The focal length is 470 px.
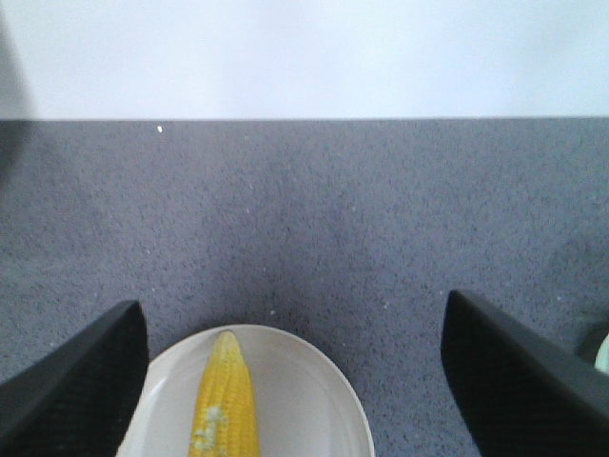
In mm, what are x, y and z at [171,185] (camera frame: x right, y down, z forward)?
(-136, -29, 539)

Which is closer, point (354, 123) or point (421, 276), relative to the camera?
point (421, 276)

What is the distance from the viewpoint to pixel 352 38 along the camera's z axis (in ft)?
1.730

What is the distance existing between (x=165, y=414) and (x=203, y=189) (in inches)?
9.75

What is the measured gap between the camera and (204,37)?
0.524 m

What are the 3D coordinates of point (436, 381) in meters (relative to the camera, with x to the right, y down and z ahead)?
(0.120, 0.141, 0.390)

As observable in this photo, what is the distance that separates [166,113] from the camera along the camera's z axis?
0.608 metres

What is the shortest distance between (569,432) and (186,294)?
403mm

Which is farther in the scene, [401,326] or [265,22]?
[265,22]

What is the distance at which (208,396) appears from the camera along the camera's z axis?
351 mm

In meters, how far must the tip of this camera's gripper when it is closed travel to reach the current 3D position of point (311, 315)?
0.315

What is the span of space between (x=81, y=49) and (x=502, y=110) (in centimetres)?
51.8

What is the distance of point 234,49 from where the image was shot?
0.536 metres

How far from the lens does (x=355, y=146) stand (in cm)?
57.6

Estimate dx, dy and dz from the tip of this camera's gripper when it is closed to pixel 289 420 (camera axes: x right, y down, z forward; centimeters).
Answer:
(-0.1, 13.1, 24.2)

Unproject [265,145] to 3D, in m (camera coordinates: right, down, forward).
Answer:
(-0.032, -0.081, 0.578)

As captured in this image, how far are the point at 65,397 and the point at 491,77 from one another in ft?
1.962

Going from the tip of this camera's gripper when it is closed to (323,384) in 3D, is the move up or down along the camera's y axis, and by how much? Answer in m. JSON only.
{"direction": "down", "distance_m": 0.108}

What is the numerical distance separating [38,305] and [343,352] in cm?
28.6

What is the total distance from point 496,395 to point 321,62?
1.653ft

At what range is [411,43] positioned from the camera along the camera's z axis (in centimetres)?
53.2

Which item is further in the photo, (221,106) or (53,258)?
(221,106)

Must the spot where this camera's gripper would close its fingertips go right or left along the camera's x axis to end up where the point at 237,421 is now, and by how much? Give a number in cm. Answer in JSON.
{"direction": "left", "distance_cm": 3.8}

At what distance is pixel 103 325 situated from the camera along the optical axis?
0.099 meters

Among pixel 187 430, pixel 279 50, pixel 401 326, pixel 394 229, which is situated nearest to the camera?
pixel 187 430

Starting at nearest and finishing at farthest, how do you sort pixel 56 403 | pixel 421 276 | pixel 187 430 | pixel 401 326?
pixel 56 403 < pixel 187 430 < pixel 401 326 < pixel 421 276

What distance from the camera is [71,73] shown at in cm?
56.2
